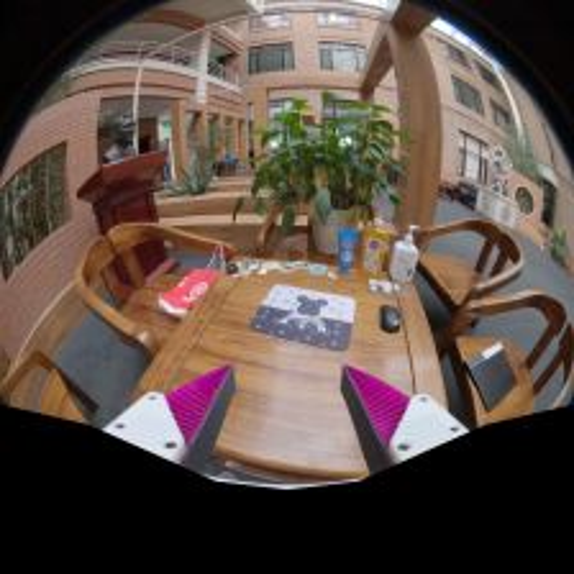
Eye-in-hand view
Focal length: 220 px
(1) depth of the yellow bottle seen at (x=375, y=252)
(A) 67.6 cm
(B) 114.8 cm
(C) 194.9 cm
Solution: A
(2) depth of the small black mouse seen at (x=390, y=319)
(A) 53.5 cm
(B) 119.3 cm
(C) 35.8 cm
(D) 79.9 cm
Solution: A
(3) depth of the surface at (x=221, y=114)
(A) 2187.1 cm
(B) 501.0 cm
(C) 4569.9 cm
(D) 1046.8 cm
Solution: B
